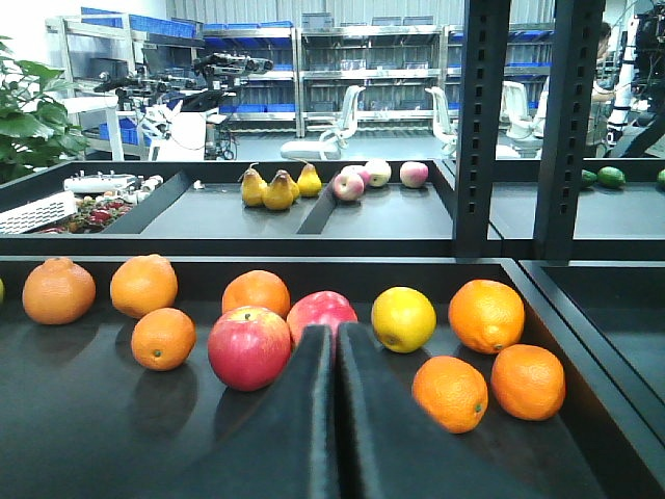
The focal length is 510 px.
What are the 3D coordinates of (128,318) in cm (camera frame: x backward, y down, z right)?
(-77.5, 12.6, -30.5)

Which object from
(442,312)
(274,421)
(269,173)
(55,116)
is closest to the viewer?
(274,421)

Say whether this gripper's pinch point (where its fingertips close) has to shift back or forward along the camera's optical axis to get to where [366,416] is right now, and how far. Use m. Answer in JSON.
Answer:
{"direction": "back", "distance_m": 0.042}

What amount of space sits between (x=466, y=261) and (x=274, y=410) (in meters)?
0.743

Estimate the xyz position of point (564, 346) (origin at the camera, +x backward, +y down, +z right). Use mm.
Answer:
(-549, 119, 246)

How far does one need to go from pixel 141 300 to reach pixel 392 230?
586 mm

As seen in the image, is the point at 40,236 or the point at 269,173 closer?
the point at 40,236

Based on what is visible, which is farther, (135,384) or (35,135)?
(35,135)

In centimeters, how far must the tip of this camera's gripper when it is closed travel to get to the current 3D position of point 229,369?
47.5

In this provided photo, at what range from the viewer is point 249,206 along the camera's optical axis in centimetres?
135.0

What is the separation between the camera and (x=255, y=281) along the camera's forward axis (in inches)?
27.13

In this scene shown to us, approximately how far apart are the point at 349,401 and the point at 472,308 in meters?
0.580

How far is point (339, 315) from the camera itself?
602mm

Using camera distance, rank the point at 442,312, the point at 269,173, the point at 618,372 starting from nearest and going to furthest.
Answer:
the point at 618,372, the point at 442,312, the point at 269,173

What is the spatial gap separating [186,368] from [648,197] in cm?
127.5

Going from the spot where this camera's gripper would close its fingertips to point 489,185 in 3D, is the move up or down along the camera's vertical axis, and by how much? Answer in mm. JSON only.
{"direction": "up", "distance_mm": 105}

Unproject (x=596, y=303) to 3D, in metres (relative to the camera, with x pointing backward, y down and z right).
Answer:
(-0.777, 0.103, 0.396)

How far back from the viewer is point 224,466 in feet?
0.211

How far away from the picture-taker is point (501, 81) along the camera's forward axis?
2.445ft

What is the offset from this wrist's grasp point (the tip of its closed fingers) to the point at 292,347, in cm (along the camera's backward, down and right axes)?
(-48.6, 10.4, -4.7)

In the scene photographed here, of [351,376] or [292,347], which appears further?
[292,347]

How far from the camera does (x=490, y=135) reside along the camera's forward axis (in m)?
0.758

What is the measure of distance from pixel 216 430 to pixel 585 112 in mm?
630

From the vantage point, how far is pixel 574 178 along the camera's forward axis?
2.479ft

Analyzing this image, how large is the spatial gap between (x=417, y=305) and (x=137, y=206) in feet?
2.673

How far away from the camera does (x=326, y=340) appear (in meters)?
0.106

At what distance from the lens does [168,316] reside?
64.0 centimetres
